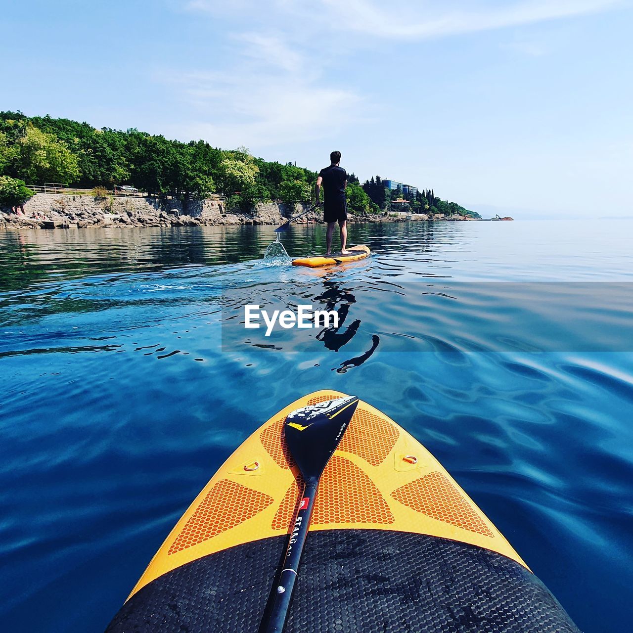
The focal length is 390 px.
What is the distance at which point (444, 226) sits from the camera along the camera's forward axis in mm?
53594

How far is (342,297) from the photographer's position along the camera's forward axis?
7098 mm

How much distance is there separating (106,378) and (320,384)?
2.09 m

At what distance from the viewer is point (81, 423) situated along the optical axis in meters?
3.06

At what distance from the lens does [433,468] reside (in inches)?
81.0

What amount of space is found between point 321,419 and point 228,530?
2.72 feet

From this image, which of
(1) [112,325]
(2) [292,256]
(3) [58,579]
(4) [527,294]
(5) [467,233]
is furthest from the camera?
(5) [467,233]

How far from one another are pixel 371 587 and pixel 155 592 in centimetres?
76

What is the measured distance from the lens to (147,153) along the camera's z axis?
187 ft

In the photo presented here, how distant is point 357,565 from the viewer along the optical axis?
1429 mm

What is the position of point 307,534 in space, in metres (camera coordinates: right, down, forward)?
(-0.04, 0.88, 1.58)

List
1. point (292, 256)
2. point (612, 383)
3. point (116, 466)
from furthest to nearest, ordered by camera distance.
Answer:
point (292, 256), point (612, 383), point (116, 466)

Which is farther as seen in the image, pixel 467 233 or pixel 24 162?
pixel 24 162

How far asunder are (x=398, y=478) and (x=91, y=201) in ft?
181

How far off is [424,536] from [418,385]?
6.97 ft

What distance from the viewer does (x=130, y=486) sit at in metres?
2.37

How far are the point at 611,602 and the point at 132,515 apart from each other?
230 centimetres

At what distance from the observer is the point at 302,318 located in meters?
5.80

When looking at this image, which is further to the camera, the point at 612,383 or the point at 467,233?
the point at 467,233

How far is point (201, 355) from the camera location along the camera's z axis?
4359mm

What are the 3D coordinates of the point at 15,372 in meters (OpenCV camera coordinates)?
(-3.00, 0.55, 3.89)

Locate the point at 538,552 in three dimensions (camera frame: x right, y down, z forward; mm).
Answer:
(1073, 1140, 1886)

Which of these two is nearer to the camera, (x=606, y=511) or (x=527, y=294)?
(x=606, y=511)
